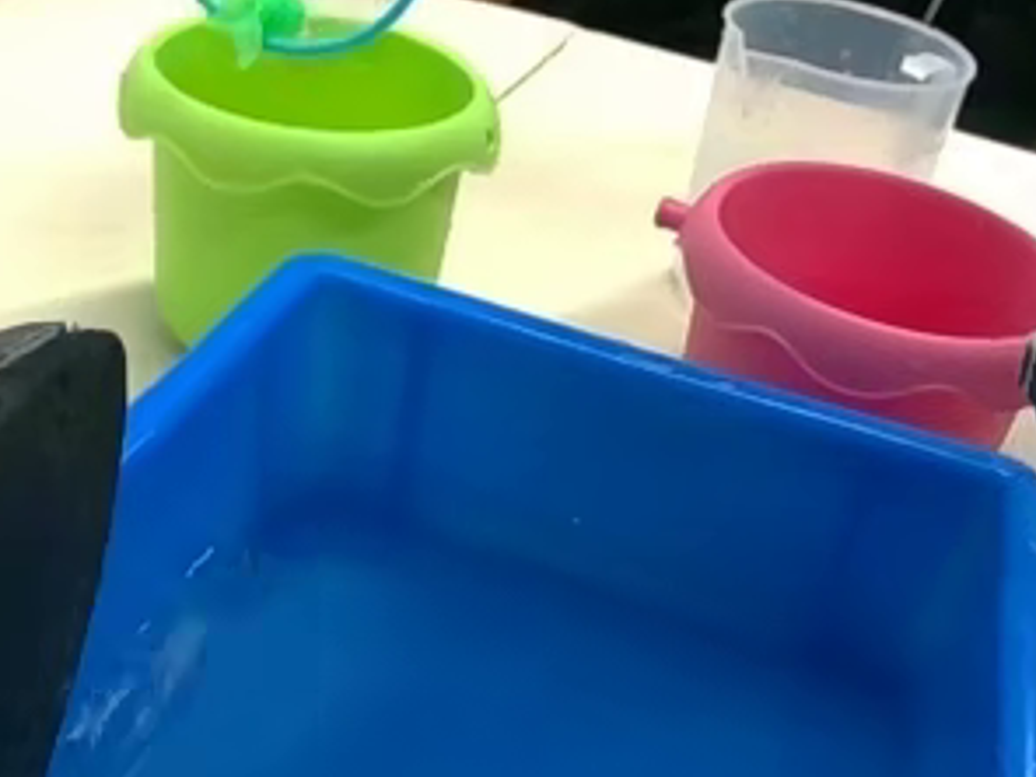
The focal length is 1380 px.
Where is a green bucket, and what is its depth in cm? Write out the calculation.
Location: (344, 155)
Edges: (156, 190), (499, 120)
Span in the image = √((499 - 156)² + (190 - 120)²) = 350 px
Physical span ≈ 10.8 cm
Depth = focal length × physical span / span in the image = 1380 × 10.8 / 350 = 42.6 cm
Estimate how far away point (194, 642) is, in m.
0.318
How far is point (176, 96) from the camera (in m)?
0.407
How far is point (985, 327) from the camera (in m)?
0.435
